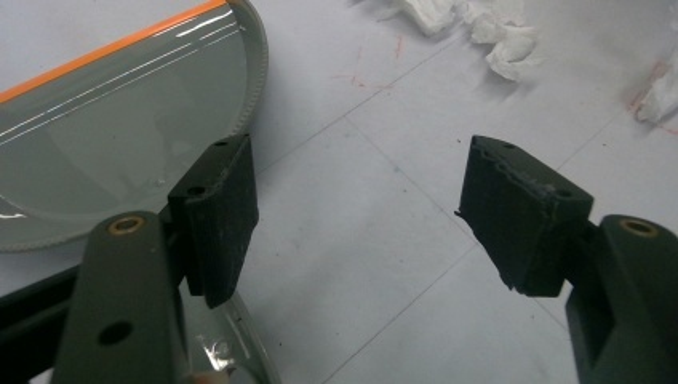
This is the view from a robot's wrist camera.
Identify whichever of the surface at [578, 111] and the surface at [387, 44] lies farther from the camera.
The surface at [387, 44]
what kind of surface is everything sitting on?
it's a flat white surface with thin straight lines drawn across it and a few reddish marks.
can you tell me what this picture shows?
two dark gripper fingers are held open over a white surface, with a shiny grey item with an orange strip on the left and crumpled white tissue-like bits near the top.
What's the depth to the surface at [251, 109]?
154 mm
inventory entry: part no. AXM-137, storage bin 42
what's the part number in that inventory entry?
the part number is AXM-137.
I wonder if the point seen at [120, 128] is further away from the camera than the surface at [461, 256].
Yes
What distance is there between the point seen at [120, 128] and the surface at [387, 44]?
162 mm
